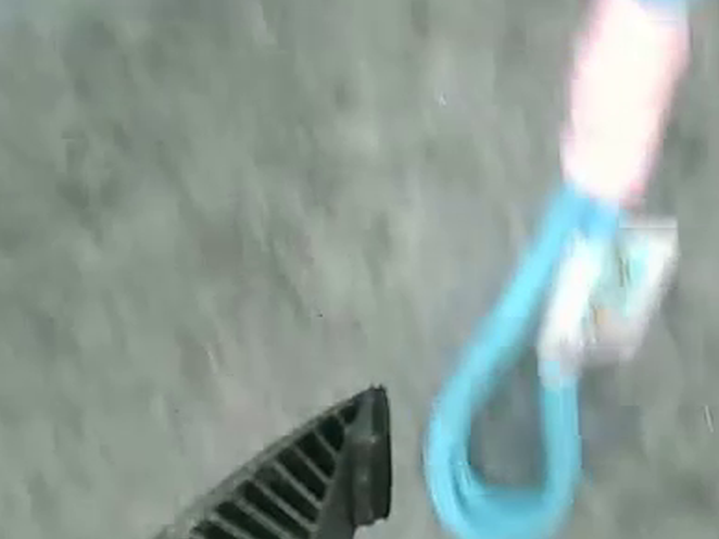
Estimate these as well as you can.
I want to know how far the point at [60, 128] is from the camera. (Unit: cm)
The depth is 18.8 cm.
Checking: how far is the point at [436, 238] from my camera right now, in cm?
The depth is 19.3 cm.
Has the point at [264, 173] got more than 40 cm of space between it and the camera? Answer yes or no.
no
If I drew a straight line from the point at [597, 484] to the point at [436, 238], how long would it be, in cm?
It's about 7.3 cm.
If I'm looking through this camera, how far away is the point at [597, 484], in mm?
I'd estimate 201 mm.
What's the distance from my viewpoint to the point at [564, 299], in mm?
190 mm, roughly.
